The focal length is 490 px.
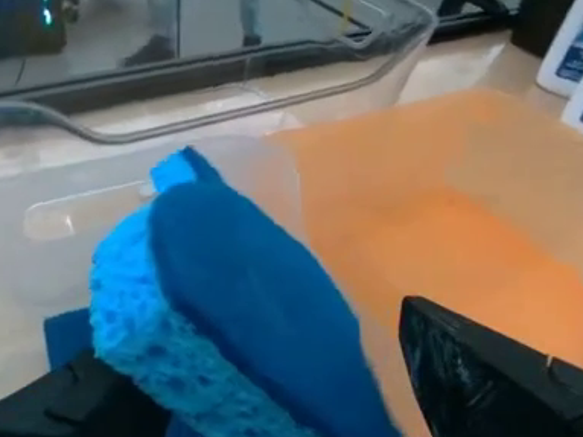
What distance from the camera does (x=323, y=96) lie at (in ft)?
0.758

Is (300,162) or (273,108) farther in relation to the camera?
(300,162)

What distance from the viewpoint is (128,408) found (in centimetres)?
7.0

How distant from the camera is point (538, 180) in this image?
30.1 cm

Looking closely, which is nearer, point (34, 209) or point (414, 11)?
point (34, 209)

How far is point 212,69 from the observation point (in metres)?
0.387

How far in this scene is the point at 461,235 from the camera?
0.309 m

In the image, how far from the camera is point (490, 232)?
0.318 meters

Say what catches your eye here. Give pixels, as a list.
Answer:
- blue sponge (238, 328)

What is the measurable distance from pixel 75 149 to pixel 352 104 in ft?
0.452

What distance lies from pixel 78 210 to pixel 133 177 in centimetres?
2.3

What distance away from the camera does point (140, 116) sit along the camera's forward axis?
0.346 m

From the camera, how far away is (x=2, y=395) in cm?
17.9

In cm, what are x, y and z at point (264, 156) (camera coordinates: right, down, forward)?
(-1.2, -2.6, 20.3)

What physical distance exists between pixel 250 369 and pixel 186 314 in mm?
12

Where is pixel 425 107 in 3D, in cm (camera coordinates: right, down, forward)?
(7.3, -6.1, 28.3)

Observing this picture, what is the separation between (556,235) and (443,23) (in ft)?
1.114

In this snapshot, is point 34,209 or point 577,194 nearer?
point 34,209
